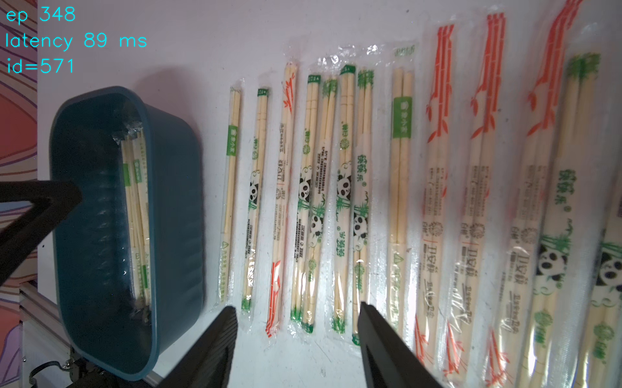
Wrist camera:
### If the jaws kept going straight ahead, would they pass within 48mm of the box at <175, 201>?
Nope

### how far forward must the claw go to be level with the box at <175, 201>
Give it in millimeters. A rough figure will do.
Approx. 111mm.

